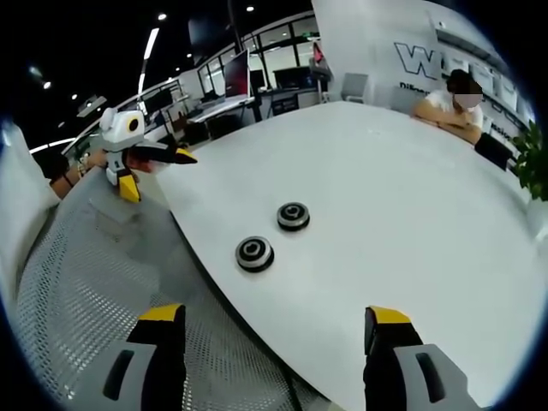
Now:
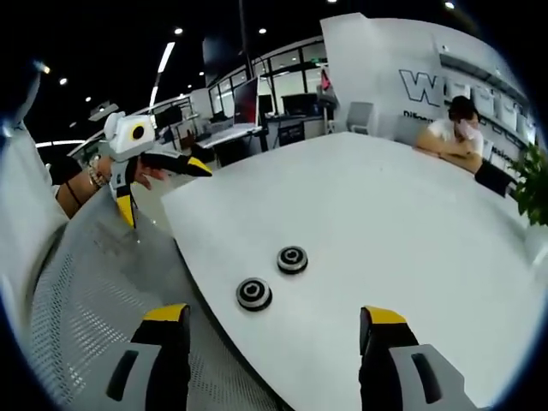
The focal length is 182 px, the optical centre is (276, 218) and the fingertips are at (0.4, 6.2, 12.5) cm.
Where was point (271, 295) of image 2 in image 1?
[273, 253]
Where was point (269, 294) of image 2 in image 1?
[270, 252]
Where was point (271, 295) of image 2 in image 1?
[272, 253]
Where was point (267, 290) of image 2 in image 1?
[268, 248]
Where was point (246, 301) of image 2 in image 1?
[246, 261]
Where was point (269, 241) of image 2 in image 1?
[266, 202]
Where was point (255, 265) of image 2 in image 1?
[254, 225]
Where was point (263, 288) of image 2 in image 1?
[264, 246]
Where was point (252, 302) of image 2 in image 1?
[252, 262]
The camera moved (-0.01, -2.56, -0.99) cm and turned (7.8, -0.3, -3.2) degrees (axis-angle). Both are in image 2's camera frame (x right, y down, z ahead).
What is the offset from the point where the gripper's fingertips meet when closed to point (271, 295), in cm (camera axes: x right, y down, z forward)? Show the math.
Same point in image 1: (273, 253)
Lens distortion: too large to triangulate
Depth ≈ 21.6 cm
Right of the camera ≈ -0.5 cm
Down from the camera ≈ 9.7 cm
From the fingertips = (right, down, depth) - fingertips = (-0.5, 9.7, 21.6) - (0.4, 6.2, 12.5) = (-0.9, 3.5, 9.1) cm
Would the fingertips close on that exact spot? no
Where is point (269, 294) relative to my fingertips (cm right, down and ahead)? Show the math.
Same point in image 1: (270, 252)
Lens distortion: too large to triangulate
Depth ≈ 20.7 cm
Right of the camera ≈ -0.8 cm
Down from the camera ≈ 9.1 cm
From the fingertips = (right, down, depth) - fingertips = (-0.8, 9.1, 20.7) - (0.4, 6.2, 12.5) = (-1.2, 2.9, 8.2) cm
Would the fingertips close on that exact spot? no
